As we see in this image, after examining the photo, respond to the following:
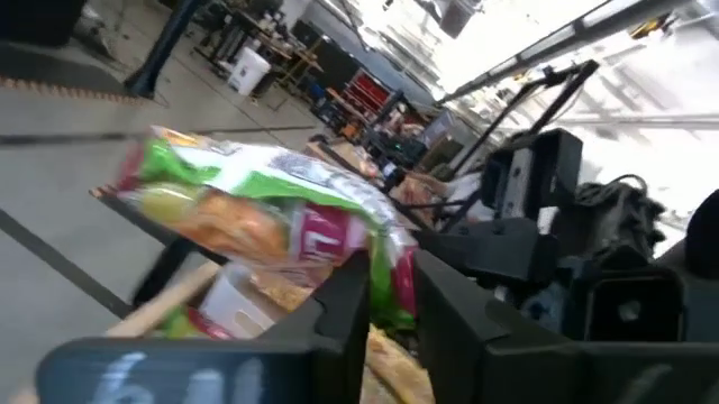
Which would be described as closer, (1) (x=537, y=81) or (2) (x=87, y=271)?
(2) (x=87, y=271)

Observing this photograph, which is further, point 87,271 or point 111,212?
point 111,212

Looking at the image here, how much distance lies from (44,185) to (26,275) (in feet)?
1.862

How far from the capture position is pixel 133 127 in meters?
2.590

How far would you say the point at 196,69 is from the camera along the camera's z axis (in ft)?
15.665

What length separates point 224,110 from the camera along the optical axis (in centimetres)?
423.8

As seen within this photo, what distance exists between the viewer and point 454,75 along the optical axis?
5098mm

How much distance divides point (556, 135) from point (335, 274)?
156 millimetres

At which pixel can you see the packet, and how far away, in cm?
[387,279], 10.6 cm

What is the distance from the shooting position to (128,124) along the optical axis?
2570mm

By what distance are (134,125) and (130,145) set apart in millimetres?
309

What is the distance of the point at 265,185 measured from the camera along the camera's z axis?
4.97 inches

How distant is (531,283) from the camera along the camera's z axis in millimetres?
166

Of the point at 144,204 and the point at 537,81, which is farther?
the point at 537,81

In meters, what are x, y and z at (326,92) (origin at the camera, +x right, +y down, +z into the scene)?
(-0.517, -1.640, 5.302)

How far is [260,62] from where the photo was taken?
5.176 metres

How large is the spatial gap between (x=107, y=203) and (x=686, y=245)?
219.8 cm

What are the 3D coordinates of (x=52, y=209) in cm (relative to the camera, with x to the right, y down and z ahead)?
(-135.2, 1.9, 157.2)
